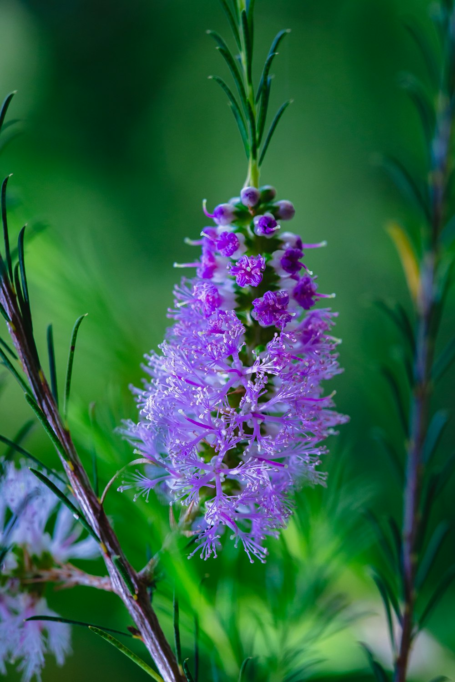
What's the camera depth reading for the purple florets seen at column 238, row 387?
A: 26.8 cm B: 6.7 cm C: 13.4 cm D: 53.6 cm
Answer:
C
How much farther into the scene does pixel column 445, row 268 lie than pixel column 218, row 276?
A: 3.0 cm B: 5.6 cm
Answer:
A
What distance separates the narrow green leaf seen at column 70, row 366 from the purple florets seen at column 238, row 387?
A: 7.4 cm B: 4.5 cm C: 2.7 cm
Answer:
C
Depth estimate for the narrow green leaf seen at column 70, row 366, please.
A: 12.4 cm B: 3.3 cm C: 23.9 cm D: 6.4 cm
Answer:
A
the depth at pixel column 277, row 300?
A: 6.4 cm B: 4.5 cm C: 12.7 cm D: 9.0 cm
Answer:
C
